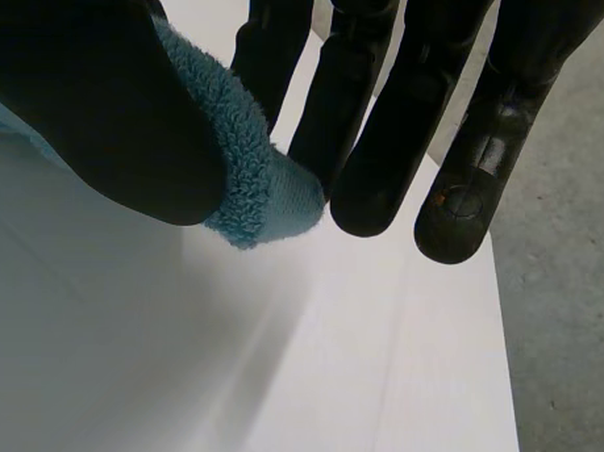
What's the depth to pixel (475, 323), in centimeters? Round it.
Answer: 43 centimeters, roughly.
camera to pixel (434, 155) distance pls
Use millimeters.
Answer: I'd say 669 millimeters.
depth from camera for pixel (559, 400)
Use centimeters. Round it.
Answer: 78 centimeters.
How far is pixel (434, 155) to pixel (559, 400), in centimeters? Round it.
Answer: Just about 43 centimeters.
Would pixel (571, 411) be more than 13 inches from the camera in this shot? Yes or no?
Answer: yes
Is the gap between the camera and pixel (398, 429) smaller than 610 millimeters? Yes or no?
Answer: yes
